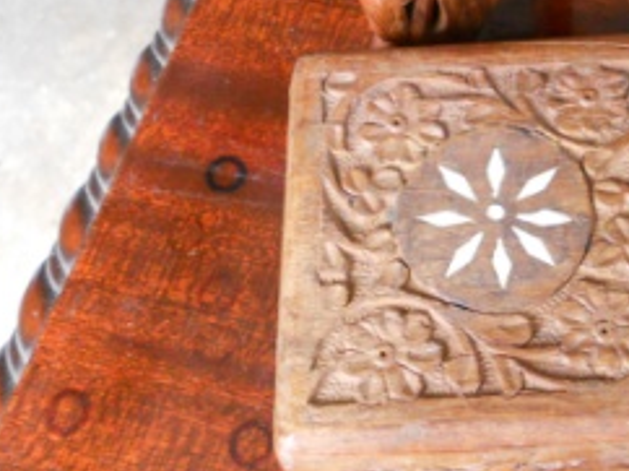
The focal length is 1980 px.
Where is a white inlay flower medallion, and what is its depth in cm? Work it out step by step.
Location: (497, 219)
Opposite edges: (404, 251), (586, 191)
Apparent span = √((586 − 404)² + (251 − 191)²) = 192 px
Real span ≈ 6.4 cm
Depth = focal length × real span ÷ apparent span = 1980 × 6.4 ÷ 192 = 66.0 cm
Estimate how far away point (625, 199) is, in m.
0.667
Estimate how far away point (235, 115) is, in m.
0.799
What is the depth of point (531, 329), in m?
0.643
